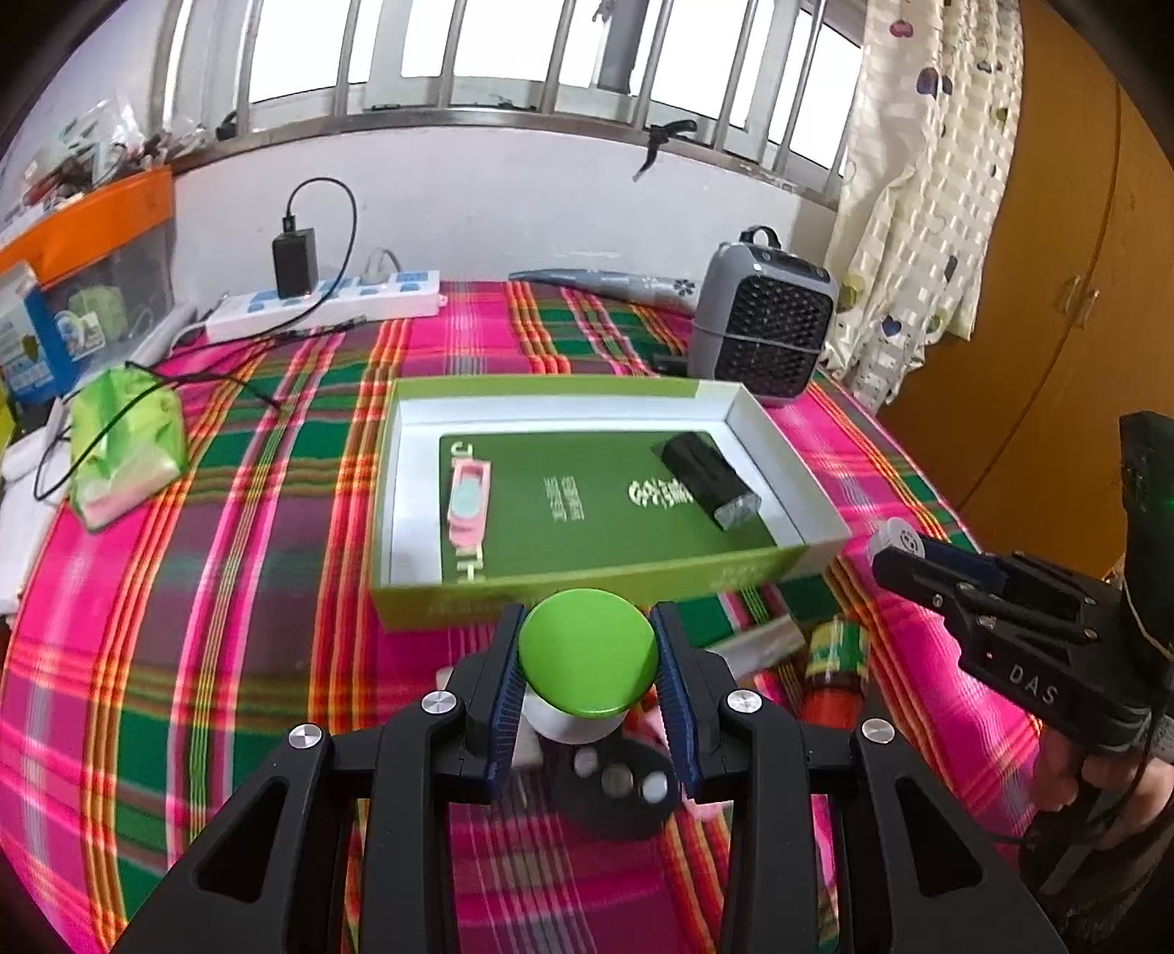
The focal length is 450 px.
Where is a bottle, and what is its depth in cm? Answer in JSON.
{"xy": [832, 665], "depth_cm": 16.7}
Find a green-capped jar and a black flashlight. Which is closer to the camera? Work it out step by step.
Green-capped jar: pixel (588, 665), depth ≈ 9.7 cm
Black flashlight: pixel (707, 481), depth ≈ 25.2 cm
Depths: 9.7 < 25.2
Answer: green-capped jar
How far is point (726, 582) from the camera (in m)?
0.211
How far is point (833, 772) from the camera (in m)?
0.061
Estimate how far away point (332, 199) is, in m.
0.420
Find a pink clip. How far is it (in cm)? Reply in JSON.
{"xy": [467, 503], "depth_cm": 20.5}
